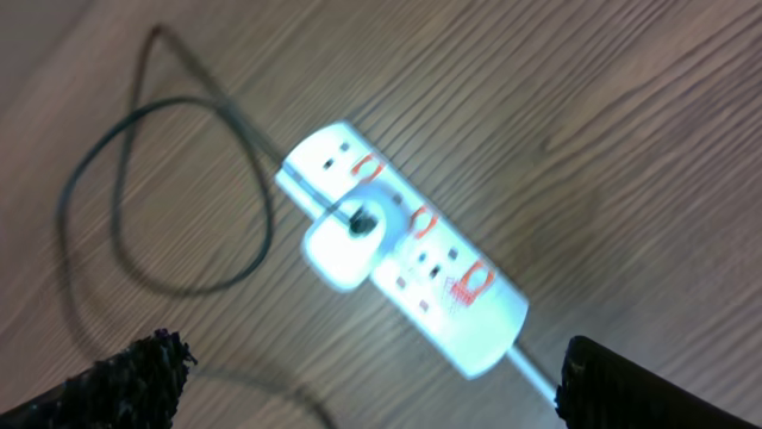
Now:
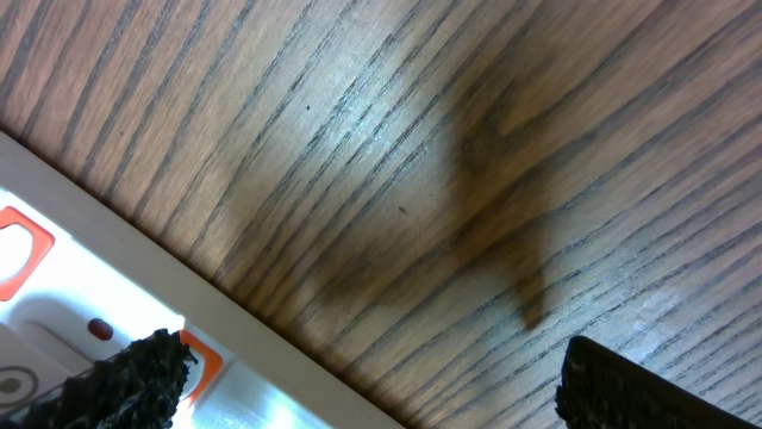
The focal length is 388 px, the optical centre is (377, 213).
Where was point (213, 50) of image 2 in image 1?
[448, 110]
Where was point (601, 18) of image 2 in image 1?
[579, 113]
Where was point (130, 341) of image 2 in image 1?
[404, 203]
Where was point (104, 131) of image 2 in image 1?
[397, 133]
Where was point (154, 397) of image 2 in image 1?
on the gripper
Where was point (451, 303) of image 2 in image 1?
[524, 210]
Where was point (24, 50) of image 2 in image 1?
[376, 104]
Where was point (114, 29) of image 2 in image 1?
[413, 100]
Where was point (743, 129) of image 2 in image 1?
[626, 151]
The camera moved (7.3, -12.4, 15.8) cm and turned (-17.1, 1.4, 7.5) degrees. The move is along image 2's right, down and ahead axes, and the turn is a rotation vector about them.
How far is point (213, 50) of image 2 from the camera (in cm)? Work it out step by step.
In image 1: (448, 110)
Lens distortion: small
Corrected for the turn = (448, 110) rotated by (17.1, -1.4, -7.5) degrees = (423, -38)
Parallax in x = 423 - 213 = 210 px
Pixels from centre = 423 - 377 = 46 px
Depth = (focal length * move right - pixels from centre * move ahead) / parallax = (388 * 7.3 - 46 * 15.8) / 210 = (2832.4 - 726.8) / 210 = 2105.6 / 210 = 10.0 cm
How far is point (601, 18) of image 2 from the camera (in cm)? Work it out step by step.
In image 1: (579, 113)
Lens distortion: small
Corrected for the turn = (579, 113) rotated by (17.1, -1.4, -7.5) degrees = (571, -53)
Parallax in y = -53 - 18 = -71 px
Pixels from centre = -53 - 213 = -266 px
Depth = (focal length * move down - pixels from centre * move ahead) / parallax = (388 * (-12.4) - (-266) * 15.8) / (-71) = (-4811.2 - (-4202.8)) / (-71) = -608.4 / (-71) = 8.6 cm
